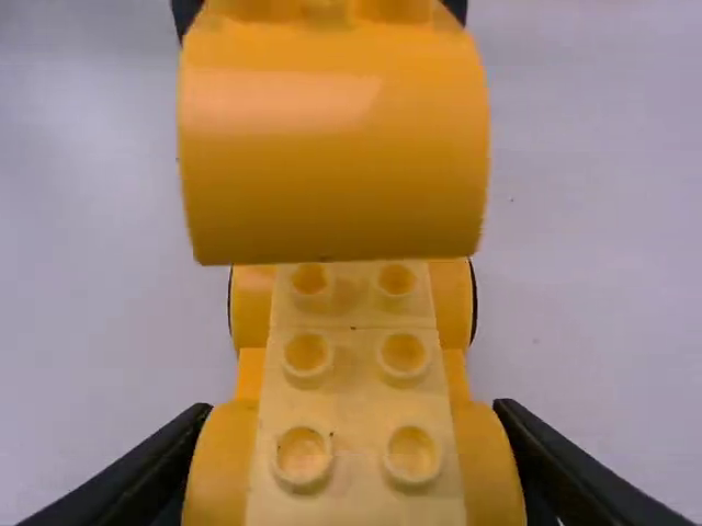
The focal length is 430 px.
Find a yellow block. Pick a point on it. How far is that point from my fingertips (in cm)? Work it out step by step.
Where the fingertips would meet: at (355, 425), depth ≈ 9.5 cm
Yellow block: at (332, 121), depth ≈ 4.4 cm
Ahead = object depth − fingertip depth = 4.4 − 9.5 = -5.1 cm
Right of the fingertips ≈ -0.3 cm
Down from the fingertips ≈ -5.0 cm
Distance = √(ahead² + right² + down²) = √((-5.1)² + (-0.3)² + (-5.0)²) = 7.1 cm
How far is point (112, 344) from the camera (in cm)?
12.3
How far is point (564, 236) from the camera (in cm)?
15.3
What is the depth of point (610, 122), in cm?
20.2
